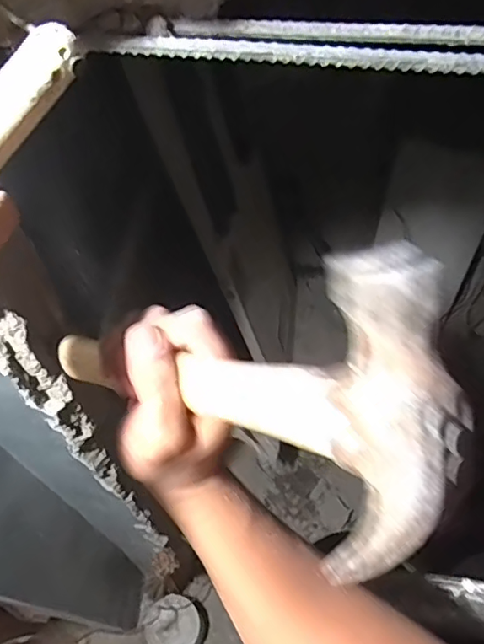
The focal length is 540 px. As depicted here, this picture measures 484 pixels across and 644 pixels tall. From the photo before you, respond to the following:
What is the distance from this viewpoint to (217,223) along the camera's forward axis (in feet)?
4.982

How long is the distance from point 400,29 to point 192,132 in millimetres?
1044

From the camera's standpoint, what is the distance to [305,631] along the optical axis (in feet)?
1.061

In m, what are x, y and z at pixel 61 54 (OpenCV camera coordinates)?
(-0.084, -0.125, 0.247)

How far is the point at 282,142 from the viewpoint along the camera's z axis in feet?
6.904

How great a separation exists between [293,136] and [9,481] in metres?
1.626

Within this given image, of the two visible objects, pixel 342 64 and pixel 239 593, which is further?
pixel 239 593

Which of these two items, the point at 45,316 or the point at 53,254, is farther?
the point at 53,254

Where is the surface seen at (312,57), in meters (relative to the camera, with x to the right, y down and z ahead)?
(0.039, -0.146, 0.295)

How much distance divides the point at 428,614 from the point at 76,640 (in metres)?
1.940

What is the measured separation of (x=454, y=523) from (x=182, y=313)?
200.4 cm

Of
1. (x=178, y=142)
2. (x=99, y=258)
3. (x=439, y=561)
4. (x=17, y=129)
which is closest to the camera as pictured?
(x=17, y=129)

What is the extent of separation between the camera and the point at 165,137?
1237 mm

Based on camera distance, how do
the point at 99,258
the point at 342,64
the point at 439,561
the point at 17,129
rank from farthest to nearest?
the point at 439,561 > the point at 99,258 > the point at 342,64 > the point at 17,129

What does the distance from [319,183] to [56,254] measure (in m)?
1.237

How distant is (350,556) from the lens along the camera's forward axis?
208 mm

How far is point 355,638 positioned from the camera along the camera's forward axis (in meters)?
0.327

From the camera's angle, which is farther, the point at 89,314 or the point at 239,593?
the point at 89,314

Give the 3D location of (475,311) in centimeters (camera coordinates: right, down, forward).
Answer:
(113.2, -5.2, 261.1)

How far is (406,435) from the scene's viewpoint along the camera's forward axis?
0.575 feet

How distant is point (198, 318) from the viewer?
294 millimetres

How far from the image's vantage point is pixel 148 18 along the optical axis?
1.002ft

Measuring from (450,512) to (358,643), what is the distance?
6.158 feet
